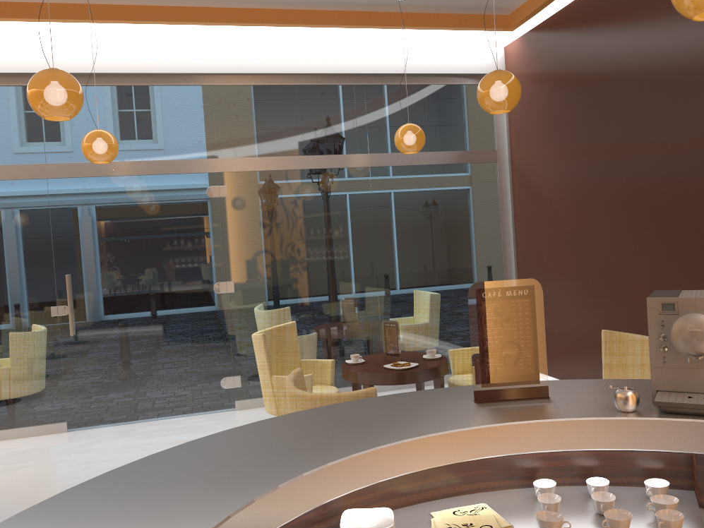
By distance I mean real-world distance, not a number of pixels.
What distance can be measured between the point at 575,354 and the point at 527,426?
469 centimetres

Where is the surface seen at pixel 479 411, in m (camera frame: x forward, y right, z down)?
(2.04, 0.42, 0.48)

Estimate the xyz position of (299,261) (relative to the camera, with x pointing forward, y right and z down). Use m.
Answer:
(6.72, -0.56, -0.03)

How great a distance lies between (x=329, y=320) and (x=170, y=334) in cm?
167

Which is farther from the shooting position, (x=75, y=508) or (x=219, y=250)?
(x=219, y=250)

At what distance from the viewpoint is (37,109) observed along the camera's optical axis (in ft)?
11.5

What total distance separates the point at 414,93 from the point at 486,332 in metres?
5.32

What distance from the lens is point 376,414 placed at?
6.85ft

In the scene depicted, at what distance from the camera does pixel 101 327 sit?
20.5 ft

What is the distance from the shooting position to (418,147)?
5936 millimetres

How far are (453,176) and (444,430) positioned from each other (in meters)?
5.56

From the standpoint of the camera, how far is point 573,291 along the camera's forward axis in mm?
6208

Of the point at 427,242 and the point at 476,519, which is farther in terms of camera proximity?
the point at 427,242

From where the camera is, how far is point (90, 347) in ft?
20.4

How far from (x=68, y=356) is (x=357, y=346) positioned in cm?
295

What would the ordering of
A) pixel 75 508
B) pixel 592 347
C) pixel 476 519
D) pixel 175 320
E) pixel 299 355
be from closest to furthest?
pixel 75 508 < pixel 476 519 < pixel 299 355 < pixel 592 347 < pixel 175 320

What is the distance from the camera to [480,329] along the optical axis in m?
2.16

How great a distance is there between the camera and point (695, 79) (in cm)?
440

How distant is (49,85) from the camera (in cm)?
344

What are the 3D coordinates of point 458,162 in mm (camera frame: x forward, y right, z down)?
(7152, 1218, -1166)

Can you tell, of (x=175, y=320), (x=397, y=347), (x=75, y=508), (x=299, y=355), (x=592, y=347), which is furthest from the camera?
(x=175, y=320)

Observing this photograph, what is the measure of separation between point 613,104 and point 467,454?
4440 mm
